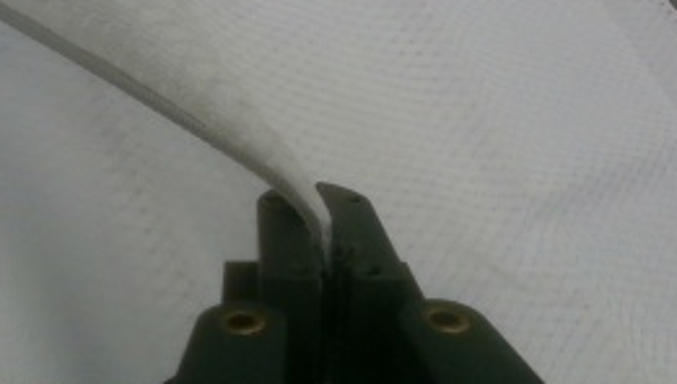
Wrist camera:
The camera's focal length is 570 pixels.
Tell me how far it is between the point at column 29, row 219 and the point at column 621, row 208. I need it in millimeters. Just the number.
244

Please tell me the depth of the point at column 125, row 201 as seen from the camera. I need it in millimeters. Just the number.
174

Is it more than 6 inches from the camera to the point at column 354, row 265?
no

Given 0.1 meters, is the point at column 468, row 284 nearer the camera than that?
no

